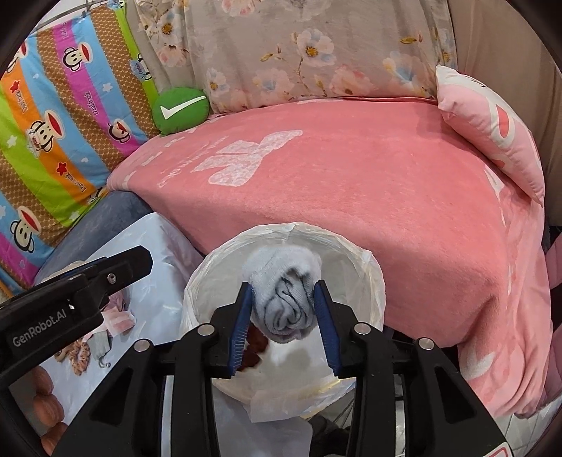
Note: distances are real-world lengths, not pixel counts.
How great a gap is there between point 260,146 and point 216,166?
0.399 feet

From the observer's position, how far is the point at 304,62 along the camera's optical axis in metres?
0.65

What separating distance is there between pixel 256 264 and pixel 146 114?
1342 mm

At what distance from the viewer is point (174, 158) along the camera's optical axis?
666mm

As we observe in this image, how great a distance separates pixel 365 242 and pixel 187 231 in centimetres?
47.2

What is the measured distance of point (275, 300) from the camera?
11.6 centimetres

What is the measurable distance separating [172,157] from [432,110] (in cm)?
91.7

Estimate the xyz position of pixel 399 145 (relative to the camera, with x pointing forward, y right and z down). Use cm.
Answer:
(37.2, 24.0, -18.7)

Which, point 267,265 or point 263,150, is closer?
point 267,265

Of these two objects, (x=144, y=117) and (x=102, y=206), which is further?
(x=144, y=117)

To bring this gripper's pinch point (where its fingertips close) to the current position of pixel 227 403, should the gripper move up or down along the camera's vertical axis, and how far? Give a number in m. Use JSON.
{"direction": "down", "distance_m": 0.142}

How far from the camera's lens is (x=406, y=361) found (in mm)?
63

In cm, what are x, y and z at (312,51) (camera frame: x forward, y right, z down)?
(59.7, 11.3, -70.1)

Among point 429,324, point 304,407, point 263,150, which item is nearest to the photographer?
point 304,407

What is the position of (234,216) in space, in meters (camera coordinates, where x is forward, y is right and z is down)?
(0.384, -0.086, -0.036)

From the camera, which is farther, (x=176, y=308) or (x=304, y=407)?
(x=176, y=308)

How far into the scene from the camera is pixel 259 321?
0.12 meters

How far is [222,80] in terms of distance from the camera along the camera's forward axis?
86.4cm

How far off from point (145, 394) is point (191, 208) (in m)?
0.46

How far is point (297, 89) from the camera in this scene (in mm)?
783

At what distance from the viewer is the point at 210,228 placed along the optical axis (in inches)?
18.36

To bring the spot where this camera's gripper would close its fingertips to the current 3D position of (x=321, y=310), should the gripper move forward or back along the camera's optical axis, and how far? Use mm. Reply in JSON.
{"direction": "back", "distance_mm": 27}

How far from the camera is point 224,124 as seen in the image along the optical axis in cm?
83.0

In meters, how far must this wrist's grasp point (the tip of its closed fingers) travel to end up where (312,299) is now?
0.02

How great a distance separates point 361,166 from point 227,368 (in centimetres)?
36.9

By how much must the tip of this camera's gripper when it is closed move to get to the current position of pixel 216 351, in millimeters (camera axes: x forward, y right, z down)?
(-58, -26, 6)

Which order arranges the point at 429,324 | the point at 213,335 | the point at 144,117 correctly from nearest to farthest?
the point at 213,335 → the point at 429,324 → the point at 144,117
